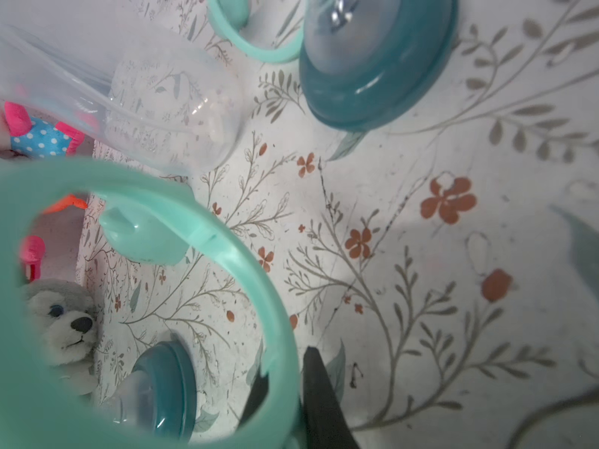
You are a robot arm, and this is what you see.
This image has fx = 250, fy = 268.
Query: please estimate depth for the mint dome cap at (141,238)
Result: I'd say 176 millimeters.
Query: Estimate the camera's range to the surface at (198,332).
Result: I'd estimate 174 millimeters.
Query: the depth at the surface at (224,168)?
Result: 182 millimeters.
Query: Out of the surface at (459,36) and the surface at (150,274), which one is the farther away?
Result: The surface at (150,274), by depth.
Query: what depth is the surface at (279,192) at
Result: The camera is 144 millimeters from the surface at (279,192).
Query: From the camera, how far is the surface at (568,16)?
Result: 77 millimeters from the camera.
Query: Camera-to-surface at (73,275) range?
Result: 448 millimeters.
